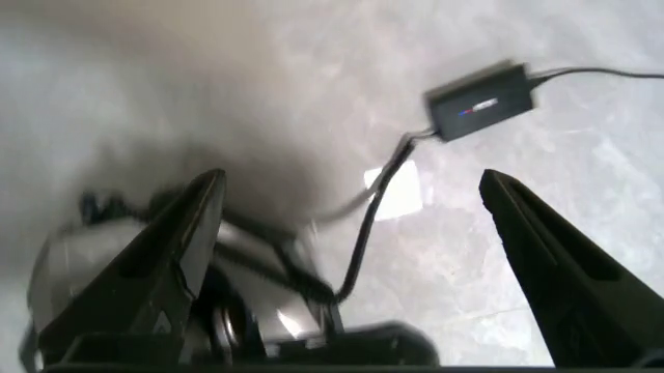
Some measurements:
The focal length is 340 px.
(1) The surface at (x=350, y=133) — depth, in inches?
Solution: 28.6 in
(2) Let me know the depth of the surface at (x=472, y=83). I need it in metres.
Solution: 0.675 m
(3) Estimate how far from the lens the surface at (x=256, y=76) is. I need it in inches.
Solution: 27.3 in
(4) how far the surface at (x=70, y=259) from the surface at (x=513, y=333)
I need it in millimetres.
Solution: 946 mm
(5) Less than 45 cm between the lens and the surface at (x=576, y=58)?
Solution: No
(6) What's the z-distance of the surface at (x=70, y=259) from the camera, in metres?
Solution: 0.522 m
